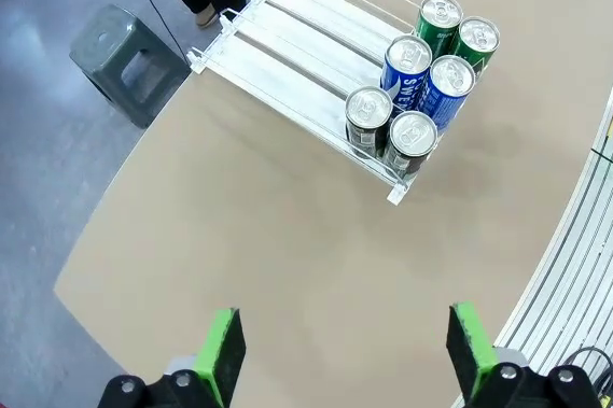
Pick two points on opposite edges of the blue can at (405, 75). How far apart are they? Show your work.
Physical size ≈ 4.7 cm
Opposite edges: (383, 68), (422, 81)
Size in pixels = sqrt((422 - 383)^2 + (81 - 68)^2) = 41 px
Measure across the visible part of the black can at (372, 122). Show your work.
Physical size ≈ 4.4 cm
Opposite edges: (347, 122), (388, 122)
Size in pixels = 388 - 347 = 41 px
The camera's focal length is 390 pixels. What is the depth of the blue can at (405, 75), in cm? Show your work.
Depth = focal length * physical size / size in pixels = 390 * 4.7 / 41 = 44.7 cm
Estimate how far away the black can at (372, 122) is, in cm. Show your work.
Depth = focal length * physical size / size in pixels = 390 * 4.4 / 41 = 41.9 cm
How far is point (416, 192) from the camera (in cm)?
52.4
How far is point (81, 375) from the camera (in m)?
1.255
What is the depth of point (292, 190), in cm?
52.4
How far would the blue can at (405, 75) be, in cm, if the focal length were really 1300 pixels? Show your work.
Depth = focal length * physical size / size in pixels = 1300 * 4.7 / 41 = 149.0 cm
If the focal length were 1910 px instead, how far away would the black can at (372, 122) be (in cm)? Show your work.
Depth = focal length * physical size / size in pixels = 1910 * 4.4 / 41 = 205.0 cm
